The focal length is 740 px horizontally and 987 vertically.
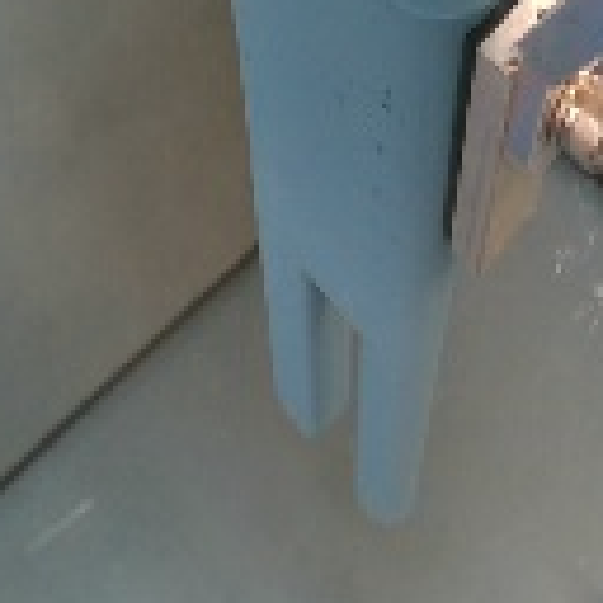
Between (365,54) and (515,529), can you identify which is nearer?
(365,54)

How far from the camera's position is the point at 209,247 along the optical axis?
35.3cm

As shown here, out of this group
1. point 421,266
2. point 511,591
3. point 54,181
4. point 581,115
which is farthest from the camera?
point 54,181

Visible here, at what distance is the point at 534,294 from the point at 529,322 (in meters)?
0.013

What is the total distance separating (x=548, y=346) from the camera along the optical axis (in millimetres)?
343

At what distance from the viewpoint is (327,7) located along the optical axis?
121mm

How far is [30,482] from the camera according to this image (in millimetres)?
324

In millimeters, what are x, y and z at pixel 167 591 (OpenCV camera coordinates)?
(-53, 87, 302)

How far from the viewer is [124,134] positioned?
12.96 inches

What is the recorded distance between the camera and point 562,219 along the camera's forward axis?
1.229 ft

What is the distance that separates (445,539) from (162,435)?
127 millimetres

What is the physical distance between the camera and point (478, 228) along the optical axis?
0.127 m

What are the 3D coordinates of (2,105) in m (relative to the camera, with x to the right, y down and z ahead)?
(-0.123, -0.061, 0.305)

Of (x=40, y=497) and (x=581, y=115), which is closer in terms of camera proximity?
(x=581, y=115)

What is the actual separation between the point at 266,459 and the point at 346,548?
4.6 cm

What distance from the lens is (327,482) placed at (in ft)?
1.046

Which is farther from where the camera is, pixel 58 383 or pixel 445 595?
pixel 58 383

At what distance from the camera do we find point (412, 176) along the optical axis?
13.0 cm

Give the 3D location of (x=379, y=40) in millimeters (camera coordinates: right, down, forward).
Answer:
(13, -32, 116)

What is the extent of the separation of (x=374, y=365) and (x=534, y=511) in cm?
16.4

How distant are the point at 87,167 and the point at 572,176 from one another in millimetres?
247

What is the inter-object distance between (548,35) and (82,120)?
256 mm

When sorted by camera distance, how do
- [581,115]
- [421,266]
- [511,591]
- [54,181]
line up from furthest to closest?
1. [54,181]
2. [511,591]
3. [421,266]
4. [581,115]
